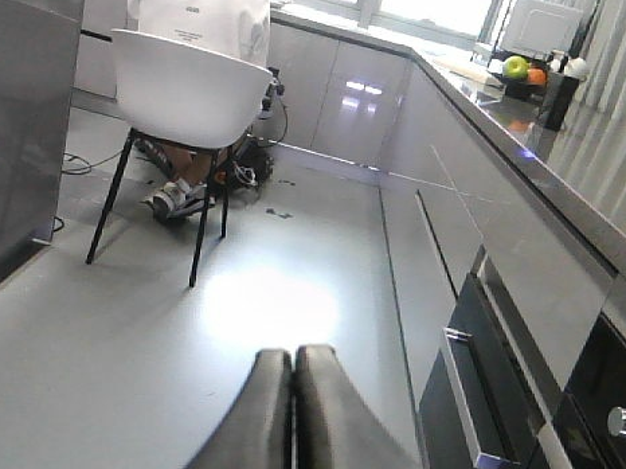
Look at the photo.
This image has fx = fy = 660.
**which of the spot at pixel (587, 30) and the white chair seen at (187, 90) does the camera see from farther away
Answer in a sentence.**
The spot at pixel (587, 30) is more distant.

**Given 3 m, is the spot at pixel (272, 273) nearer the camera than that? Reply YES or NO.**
YES.

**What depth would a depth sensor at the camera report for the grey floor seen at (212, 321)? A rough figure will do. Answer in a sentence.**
The depth is 2.0 m.

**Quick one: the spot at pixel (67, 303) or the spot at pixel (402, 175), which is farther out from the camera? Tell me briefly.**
Looks like the spot at pixel (402, 175).

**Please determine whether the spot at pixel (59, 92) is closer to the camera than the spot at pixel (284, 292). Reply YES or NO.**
YES.

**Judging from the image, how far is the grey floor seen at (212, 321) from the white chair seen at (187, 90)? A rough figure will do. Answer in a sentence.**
The distance is about 0.7 m.

